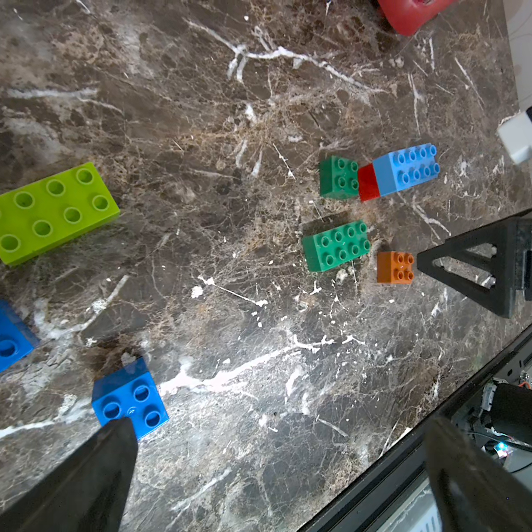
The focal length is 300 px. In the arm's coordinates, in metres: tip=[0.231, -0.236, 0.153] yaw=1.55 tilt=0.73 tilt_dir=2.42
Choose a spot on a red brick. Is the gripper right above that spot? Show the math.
Red brick: at (368, 182)
Going straight down, the gripper lands at: (178, 351)
Offset right in the picture ≈ 0.177 m
Offset up in the picture ≈ 0.141 m
Picture right, in the arm's axes = (cos(yaw), sin(yaw)) = (cos(1.55), sin(1.55)) = (0.021, 1.000)
Picture up, in the arm's axes = (-sin(yaw), cos(yaw)) = (-1.000, 0.021)
Move = offset right × picture right + offset up × picture up = 0.177 × (0.021, 1.000) + 0.141 × (-1.000, 0.021) = (-0.137, 0.180) m
Target = tip + move = (0.231, -0.236) + (-0.137, 0.180) = (0.094, -0.056) m
Length of the move = √((-0.137)² + 0.180²) = 0.226 m
Lined up (within 0.02 m)? 0.226 ≥ 0.02, so no
